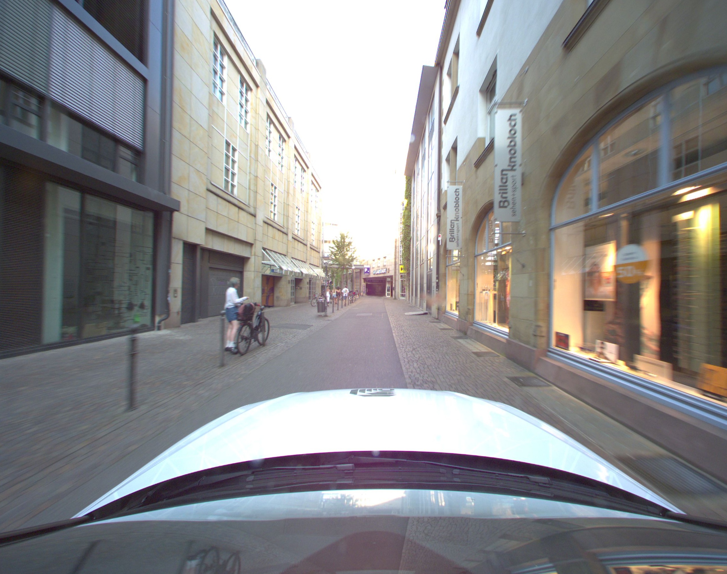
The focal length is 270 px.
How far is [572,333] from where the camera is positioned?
475cm

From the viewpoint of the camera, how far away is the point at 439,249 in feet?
43.6

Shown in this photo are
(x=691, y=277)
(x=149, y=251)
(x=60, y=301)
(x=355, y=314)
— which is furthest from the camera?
(x=355, y=314)

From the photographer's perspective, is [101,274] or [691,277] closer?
[691,277]

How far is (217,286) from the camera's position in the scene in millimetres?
13212

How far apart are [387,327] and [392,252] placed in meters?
28.1

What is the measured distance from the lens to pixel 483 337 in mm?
7255

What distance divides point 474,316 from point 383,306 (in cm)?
1365

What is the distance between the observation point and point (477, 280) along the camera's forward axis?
28.4ft

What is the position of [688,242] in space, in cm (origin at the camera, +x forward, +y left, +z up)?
(298, -351, 46)

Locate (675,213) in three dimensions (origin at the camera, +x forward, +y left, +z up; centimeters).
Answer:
(292, -330, 76)

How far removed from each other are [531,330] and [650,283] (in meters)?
1.70

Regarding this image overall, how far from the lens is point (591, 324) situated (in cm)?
472

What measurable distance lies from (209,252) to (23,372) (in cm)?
865

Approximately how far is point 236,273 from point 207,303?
3.09 metres

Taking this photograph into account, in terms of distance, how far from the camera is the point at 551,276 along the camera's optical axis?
467 cm

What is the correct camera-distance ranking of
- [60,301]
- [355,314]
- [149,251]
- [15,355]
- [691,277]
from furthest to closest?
1. [355,314]
2. [149,251]
3. [60,301]
4. [15,355]
5. [691,277]

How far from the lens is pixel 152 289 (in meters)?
8.77

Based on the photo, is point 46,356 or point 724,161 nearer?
point 724,161

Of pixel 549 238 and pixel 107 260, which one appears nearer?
pixel 549 238

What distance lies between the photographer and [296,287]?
2598 centimetres

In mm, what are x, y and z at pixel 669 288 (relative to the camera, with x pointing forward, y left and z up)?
(2985, -3300, -31)

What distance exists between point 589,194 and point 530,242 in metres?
1.24
